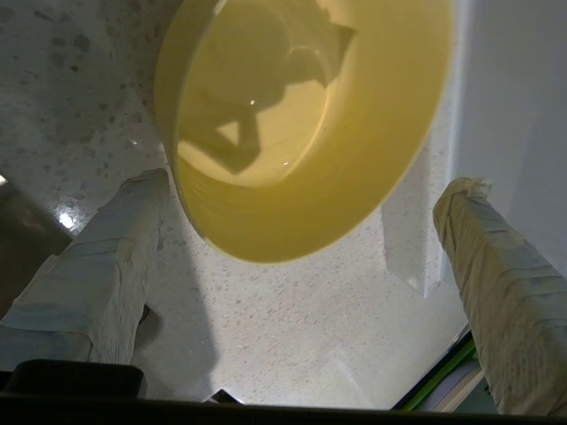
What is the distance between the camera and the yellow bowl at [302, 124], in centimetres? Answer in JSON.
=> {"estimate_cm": 18.1}
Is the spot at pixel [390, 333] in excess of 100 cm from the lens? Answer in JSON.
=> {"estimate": false}
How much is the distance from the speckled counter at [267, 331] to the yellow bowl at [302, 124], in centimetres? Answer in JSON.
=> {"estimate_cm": 16.3}
